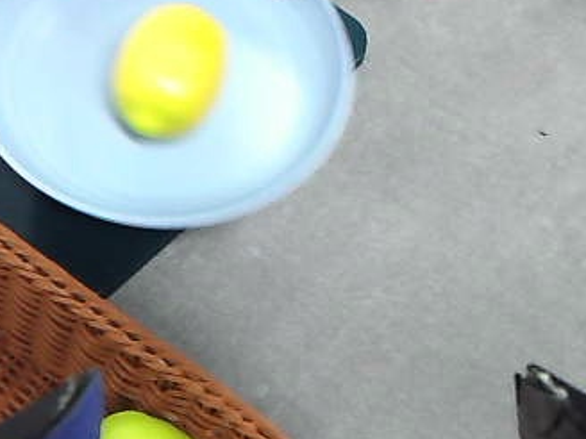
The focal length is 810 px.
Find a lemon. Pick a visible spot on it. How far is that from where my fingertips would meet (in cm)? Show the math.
Where the fingertips would meet: pixel (313, 395), depth ≈ 13.3 cm
Lemon: pixel (167, 79), depth ≈ 45.6 cm
Ahead = object depth - fingertip depth = 45.6 - 13.3 = 32.3 cm
Right of the fingertips ≈ -8.2 cm
Down from the fingertips ≈ -11.3 cm
Distance = √(ahead² + right² + down²) = √(32.3² + (-8.2)² + (-11.3)²) = 35.2 cm
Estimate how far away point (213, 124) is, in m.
0.50
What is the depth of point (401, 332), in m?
0.45
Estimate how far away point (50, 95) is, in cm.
50.0
